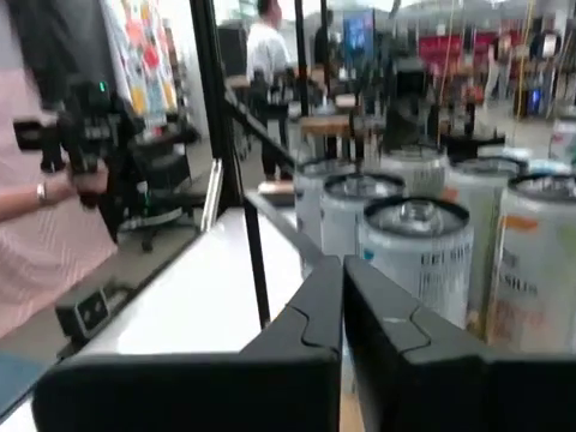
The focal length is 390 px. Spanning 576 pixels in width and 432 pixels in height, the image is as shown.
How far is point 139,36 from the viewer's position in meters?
3.575

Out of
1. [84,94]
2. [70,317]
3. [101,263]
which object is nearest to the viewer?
[70,317]

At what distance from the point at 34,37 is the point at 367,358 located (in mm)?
3021

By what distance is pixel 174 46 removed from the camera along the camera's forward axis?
4228 millimetres

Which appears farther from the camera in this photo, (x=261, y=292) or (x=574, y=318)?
(x=261, y=292)

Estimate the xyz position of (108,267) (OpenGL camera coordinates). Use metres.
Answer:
(-1.157, -0.330, -2.561)

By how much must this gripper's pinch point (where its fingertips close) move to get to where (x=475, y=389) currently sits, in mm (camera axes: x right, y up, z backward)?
(6, -1, 65)

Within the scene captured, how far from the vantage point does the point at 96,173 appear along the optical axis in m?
0.827

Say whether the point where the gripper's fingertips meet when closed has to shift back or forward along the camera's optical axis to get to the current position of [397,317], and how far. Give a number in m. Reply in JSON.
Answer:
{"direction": "back", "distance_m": 0.036}

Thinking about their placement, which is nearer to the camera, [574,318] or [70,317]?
[574,318]

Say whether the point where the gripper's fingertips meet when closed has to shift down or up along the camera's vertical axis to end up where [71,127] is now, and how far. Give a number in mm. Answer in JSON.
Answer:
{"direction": "up", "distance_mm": 198}

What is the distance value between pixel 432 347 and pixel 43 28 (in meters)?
3.127

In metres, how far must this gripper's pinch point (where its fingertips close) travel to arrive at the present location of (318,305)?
0.033

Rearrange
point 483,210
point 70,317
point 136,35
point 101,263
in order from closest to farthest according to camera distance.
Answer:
point 483,210 → point 70,317 → point 101,263 → point 136,35

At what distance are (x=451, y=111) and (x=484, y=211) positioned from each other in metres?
0.365

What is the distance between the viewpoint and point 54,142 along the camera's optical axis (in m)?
0.812

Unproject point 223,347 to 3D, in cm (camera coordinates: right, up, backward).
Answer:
(-6.8, -14.1, -42.0)

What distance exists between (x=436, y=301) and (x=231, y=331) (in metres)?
0.308

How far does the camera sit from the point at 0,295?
204.0 centimetres

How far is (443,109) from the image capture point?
570 mm

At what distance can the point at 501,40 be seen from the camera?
10.705ft

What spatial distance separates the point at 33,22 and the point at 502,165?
9.741ft

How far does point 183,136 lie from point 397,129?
30.00 inches

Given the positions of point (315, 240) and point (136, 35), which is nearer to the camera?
point (315, 240)

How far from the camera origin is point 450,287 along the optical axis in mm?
182

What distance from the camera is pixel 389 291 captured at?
8.4 cm

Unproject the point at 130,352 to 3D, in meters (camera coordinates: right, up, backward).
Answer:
(-0.173, -0.150, -0.433)
